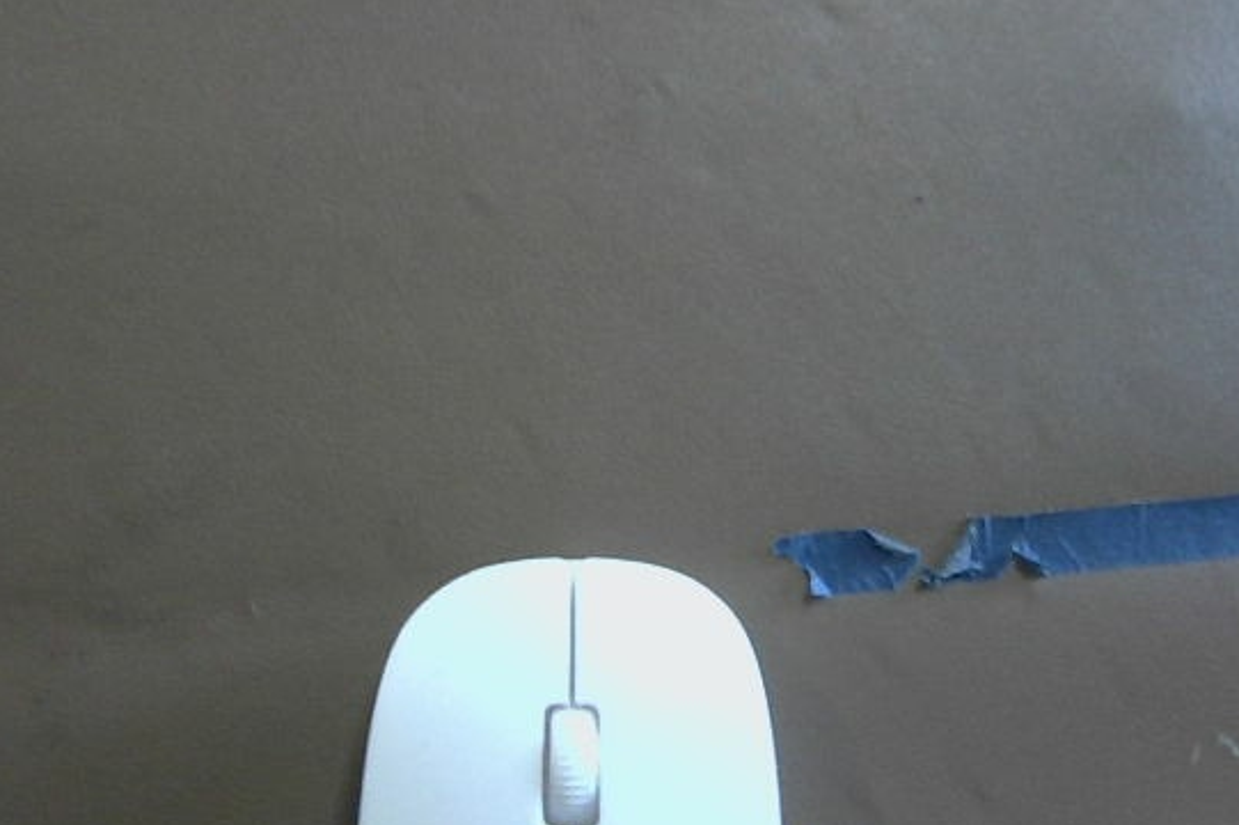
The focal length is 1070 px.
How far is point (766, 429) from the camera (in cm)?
16.9
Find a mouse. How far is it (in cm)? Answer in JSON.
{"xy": [571, 768], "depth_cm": 14.1}
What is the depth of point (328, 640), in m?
0.163
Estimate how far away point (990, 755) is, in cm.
16.4
